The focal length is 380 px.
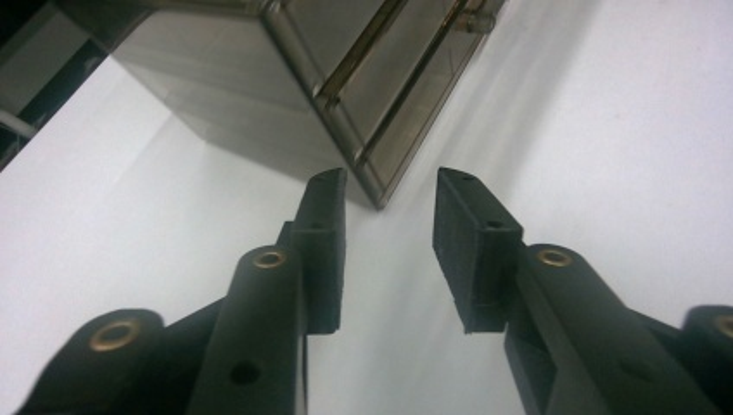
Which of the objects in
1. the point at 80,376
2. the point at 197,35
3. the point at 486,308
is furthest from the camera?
the point at 197,35

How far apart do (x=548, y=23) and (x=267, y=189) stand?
6.81 inches

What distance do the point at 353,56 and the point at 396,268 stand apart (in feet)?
0.282

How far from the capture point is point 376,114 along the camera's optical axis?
0.140m

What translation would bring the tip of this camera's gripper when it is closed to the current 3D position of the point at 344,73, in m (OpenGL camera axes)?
(-0.017, 0.044, -0.007)

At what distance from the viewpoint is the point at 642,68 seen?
6.61 inches

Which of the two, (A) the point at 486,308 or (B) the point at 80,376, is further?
(A) the point at 486,308

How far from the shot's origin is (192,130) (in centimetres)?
22.2

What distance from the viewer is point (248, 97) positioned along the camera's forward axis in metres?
0.135

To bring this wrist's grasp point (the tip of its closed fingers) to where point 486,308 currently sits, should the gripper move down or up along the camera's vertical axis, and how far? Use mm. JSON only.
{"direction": "down", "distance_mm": 21}

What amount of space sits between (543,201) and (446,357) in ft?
0.241

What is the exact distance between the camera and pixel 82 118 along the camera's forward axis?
0.293 m

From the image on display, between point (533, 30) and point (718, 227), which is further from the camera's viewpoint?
point (533, 30)

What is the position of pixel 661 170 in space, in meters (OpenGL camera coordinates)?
(0.115, 0.015, -0.145)

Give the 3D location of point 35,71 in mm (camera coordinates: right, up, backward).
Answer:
(-1148, 472, -1291)

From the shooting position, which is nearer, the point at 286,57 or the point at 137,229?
the point at 286,57

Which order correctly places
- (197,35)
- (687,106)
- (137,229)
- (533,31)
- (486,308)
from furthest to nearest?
(137,229) → (533,31) → (687,106) → (197,35) → (486,308)

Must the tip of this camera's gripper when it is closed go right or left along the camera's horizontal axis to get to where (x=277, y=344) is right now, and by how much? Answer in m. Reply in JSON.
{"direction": "left", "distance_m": 0.023}

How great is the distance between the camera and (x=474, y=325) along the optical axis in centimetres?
8.6

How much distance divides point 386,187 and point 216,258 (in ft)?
0.310

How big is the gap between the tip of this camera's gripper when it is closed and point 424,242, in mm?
53

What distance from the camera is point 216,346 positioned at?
5.5 centimetres

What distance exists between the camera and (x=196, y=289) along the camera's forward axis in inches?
7.29

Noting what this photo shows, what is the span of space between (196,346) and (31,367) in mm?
201

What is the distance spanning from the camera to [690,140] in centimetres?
14.7

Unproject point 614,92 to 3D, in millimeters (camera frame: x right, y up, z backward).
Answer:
(111, 52, -166)

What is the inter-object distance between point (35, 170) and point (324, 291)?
314 mm
